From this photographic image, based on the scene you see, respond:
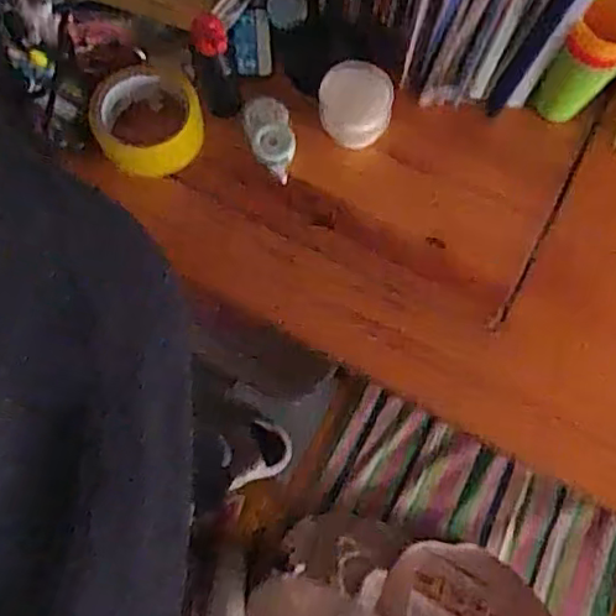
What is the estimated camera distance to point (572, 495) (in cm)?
81.0

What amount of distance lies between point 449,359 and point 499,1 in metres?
0.299

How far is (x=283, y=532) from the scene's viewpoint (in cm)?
76.5

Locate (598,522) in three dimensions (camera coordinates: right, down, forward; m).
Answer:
(0.329, 0.243, 0.799)

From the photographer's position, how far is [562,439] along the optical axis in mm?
593

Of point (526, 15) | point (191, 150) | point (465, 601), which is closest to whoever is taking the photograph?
point (526, 15)

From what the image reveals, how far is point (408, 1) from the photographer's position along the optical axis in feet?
2.155

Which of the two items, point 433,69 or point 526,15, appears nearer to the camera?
point 526,15

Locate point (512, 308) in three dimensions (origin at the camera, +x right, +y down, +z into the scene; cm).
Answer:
(18.3, 0.0, 62.4)

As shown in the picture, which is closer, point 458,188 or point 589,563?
point 458,188

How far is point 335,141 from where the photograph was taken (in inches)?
26.24

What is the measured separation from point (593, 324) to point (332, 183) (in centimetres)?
27.0

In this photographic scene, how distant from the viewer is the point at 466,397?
0.612m

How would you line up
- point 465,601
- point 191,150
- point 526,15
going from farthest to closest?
point 465,601, point 191,150, point 526,15

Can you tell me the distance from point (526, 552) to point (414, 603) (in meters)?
0.158

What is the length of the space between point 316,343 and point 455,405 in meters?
0.135

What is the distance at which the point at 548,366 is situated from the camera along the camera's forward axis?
2.010 feet

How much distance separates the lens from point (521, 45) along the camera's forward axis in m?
0.593

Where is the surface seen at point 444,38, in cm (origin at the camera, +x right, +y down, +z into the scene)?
(12.0, -23.7, 60.9)

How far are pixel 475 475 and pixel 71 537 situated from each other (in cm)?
63.7

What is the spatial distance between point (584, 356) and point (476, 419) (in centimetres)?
11.1

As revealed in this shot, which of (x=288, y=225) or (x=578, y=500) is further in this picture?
(x=578, y=500)

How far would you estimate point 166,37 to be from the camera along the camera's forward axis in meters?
0.662
